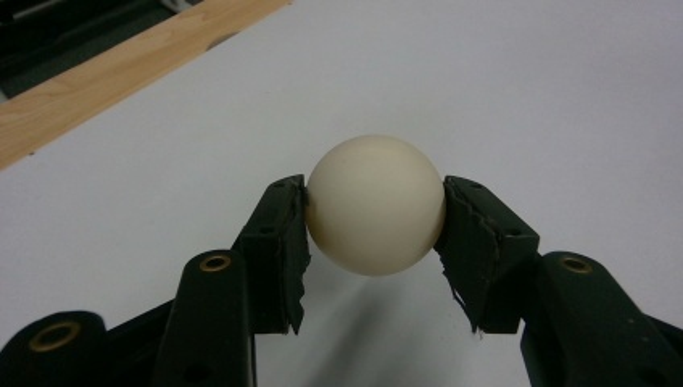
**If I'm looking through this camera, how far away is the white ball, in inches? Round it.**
3 in

